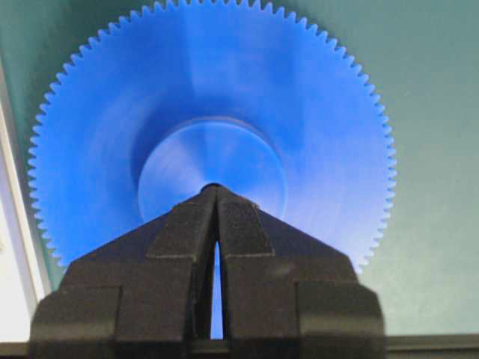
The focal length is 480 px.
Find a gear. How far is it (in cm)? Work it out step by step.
Pixel: (187, 96)
Edge pixels: (34, 129), (390, 137)
Span in pixels = √((390 − 34)² + (137 − 129)²) = 356 px
Actual span ≈ 15.4 cm
Depth = focal length × actual span / span in pixels = 480 × 15.4 / 356 = 20.8 cm
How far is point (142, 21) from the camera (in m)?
0.193
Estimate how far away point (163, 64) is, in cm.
19.7
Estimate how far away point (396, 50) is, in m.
0.207
